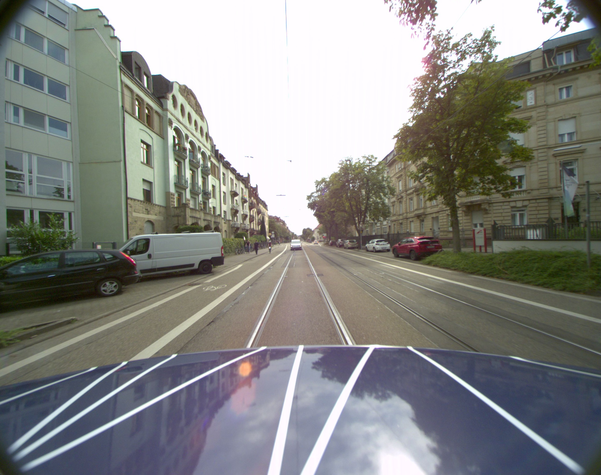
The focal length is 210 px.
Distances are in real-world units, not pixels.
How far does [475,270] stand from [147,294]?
43.9ft

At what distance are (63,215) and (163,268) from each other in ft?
47.7

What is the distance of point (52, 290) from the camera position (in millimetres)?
6001

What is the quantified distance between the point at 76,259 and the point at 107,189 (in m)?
13.1

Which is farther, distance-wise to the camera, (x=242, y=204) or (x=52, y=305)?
(x=242, y=204)

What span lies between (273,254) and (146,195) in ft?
47.3

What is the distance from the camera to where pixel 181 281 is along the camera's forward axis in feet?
32.2

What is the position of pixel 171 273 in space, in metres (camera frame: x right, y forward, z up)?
(-6.22, 10.08, -1.60)

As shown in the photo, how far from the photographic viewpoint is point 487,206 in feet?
70.2

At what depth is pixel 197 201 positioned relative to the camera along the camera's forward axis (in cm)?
2716

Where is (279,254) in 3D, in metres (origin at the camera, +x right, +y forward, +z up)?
(-2.70, 25.70, -1.77)

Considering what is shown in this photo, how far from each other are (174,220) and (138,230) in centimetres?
412

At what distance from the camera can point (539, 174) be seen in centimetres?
1984

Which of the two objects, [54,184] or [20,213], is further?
[54,184]

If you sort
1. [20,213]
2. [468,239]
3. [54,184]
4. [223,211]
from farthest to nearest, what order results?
[223,211]
[468,239]
[54,184]
[20,213]

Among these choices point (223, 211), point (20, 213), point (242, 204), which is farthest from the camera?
point (242, 204)

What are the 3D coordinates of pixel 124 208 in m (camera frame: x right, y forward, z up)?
(-13.63, 16.21, 2.44)

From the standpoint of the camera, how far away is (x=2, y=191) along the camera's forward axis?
9.75 meters

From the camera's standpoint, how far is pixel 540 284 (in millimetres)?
6796

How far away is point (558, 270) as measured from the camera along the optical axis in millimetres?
6452

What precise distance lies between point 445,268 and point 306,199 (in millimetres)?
37268

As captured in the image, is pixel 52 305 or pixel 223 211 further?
pixel 223 211

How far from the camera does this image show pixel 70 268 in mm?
6382
